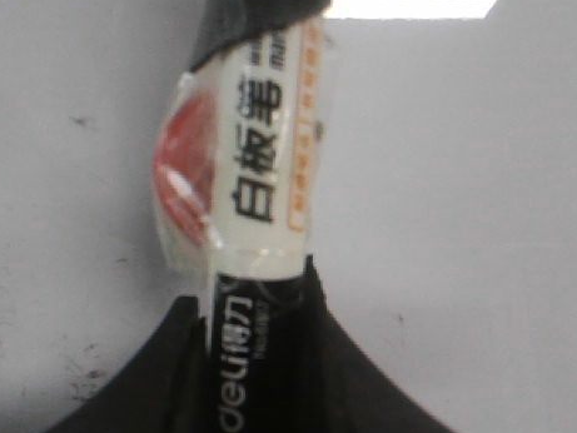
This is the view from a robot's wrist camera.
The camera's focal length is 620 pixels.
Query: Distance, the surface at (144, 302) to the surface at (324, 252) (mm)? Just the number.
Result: 45
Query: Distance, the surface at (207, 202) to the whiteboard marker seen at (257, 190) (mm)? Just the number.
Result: 10
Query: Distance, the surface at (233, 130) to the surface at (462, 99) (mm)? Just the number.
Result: 65
